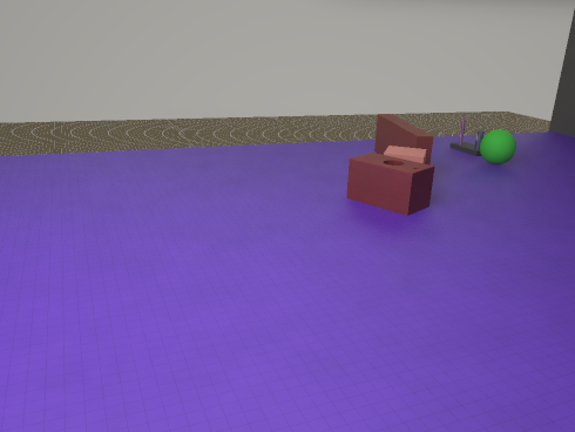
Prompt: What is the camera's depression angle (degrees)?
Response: 20

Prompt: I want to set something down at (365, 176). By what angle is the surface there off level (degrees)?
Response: 90

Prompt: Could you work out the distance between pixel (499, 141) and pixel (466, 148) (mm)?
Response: 127

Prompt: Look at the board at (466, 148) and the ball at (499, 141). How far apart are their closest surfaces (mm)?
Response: 36

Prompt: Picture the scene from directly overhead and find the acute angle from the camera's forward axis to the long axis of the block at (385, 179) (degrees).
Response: 47

